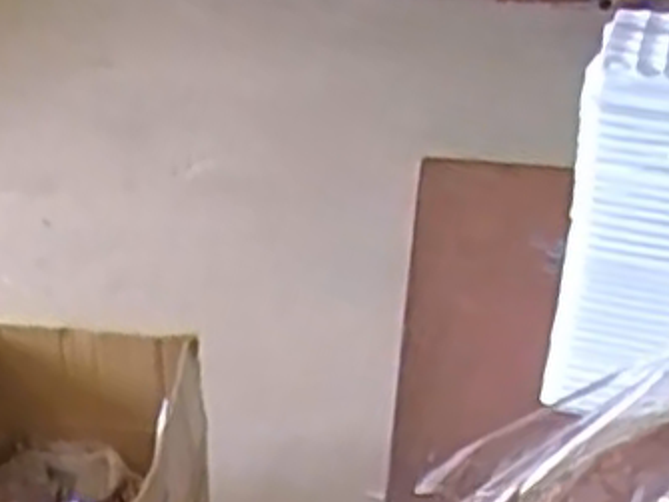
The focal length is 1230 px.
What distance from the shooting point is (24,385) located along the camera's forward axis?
1447 millimetres

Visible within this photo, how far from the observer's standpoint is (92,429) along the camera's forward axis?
1455 mm

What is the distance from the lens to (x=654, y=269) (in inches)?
20.86

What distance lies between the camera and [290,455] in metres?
1.896

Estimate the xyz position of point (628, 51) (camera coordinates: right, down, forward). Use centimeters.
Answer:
(12.3, -8.3, 52.3)

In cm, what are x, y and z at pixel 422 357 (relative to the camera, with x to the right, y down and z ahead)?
(4.4, 5.2, 60.6)

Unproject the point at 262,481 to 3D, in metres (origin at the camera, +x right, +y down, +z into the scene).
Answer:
(-0.109, 0.347, 1.841)

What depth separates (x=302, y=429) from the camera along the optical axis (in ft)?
6.393

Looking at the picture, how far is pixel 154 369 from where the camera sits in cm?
139.9

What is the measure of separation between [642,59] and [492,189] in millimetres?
277

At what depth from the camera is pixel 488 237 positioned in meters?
0.754

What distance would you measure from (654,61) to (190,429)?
95.3cm

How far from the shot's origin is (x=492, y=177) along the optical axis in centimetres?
79.5

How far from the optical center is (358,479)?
69.45 inches
